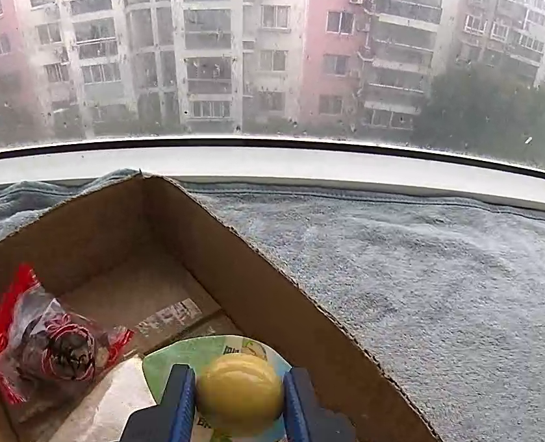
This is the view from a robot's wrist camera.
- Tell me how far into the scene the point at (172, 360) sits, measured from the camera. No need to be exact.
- 5 inches.
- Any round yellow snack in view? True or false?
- True.
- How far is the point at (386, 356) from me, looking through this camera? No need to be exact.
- 9 inches.
